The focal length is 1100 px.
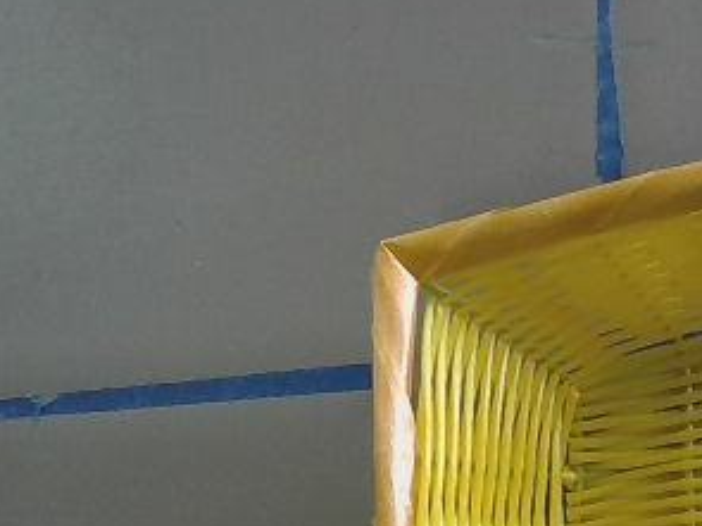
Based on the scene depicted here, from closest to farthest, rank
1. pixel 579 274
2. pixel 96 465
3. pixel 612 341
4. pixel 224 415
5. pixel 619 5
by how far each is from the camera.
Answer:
pixel 579 274 < pixel 612 341 < pixel 619 5 < pixel 224 415 < pixel 96 465

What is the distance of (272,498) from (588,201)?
0.603 feet

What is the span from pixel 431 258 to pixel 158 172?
208 mm

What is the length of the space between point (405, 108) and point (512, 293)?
0.421 ft

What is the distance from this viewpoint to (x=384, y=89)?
0.434 m

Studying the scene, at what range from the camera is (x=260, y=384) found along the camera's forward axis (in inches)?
16.94

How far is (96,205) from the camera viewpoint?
0.509m

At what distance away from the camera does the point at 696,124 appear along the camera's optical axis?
358 millimetres

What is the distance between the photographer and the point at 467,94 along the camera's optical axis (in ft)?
1.352

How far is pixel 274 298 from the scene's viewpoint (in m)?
0.437

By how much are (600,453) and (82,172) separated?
292 mm

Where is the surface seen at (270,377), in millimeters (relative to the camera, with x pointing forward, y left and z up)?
(429, 31, -45)

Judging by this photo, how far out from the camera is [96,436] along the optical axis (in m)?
0.472

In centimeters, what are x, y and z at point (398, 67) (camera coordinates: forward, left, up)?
(43.3, -1.9, 7.5)

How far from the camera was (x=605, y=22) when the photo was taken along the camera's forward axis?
0.387 meters

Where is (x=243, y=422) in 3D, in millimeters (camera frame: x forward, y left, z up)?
(430, 42, -63)

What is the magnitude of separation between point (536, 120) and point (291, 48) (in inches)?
4.85

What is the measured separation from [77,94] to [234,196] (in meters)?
0.121

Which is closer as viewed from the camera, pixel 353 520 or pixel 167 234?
pixel 353 520

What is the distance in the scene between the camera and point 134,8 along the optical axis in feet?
1.739

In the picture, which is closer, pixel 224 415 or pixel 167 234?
pixel 224 415

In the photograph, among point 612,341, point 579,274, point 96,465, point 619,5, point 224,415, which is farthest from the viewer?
point 96,465

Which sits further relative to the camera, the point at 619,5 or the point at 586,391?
the point at 619,5
